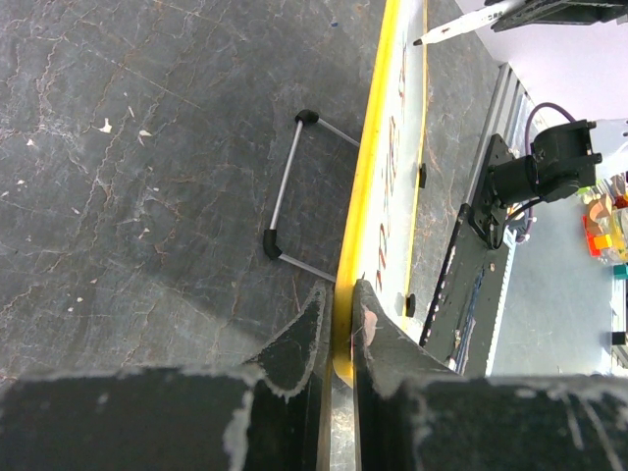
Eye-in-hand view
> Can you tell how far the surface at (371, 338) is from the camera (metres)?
0.092m
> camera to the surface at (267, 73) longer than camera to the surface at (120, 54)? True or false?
true
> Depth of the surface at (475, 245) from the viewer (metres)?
0.558m
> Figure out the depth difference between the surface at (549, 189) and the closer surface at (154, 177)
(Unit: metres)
0.213m
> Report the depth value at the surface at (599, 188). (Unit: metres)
0.886m
